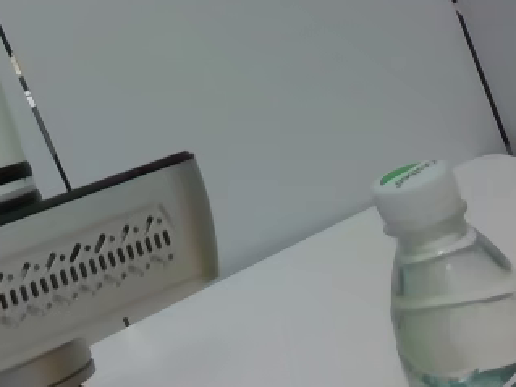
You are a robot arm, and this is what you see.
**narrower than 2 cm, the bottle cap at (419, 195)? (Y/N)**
N

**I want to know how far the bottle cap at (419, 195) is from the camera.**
About 371 mm

